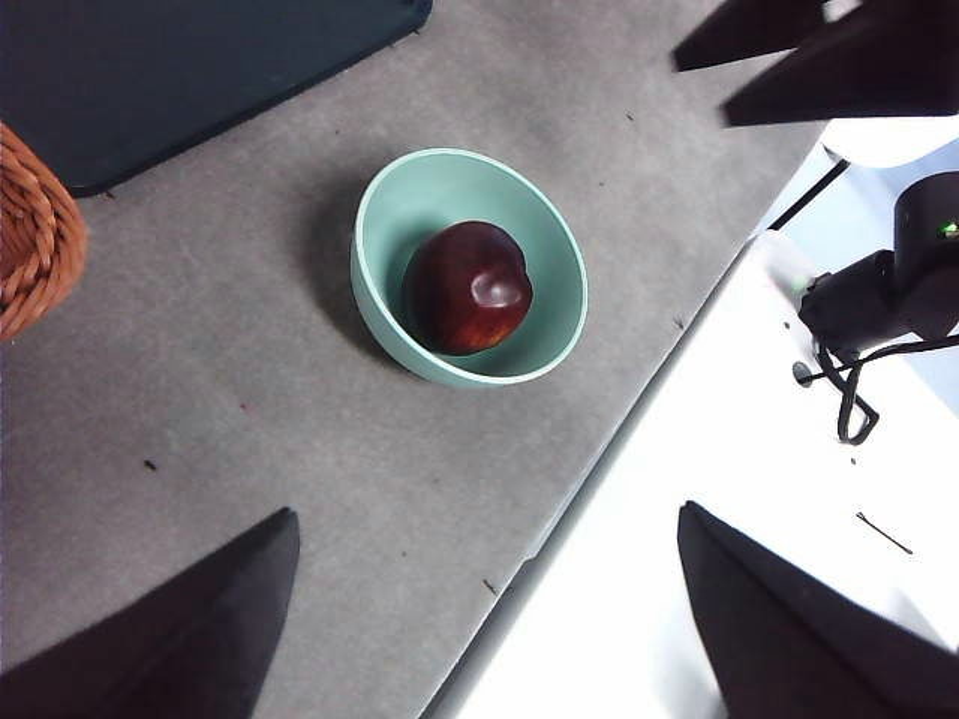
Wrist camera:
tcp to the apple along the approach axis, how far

Approx. 19.8 cm.

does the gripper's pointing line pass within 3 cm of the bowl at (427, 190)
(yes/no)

No.

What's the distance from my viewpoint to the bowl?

Approx. 34.6 cm.

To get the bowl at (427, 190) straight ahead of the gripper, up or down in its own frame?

Up.

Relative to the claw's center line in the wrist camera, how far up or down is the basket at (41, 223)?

3.4 cm up.

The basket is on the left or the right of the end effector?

Left.

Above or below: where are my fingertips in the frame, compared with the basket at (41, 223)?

Below.

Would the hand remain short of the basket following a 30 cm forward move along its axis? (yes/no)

No.

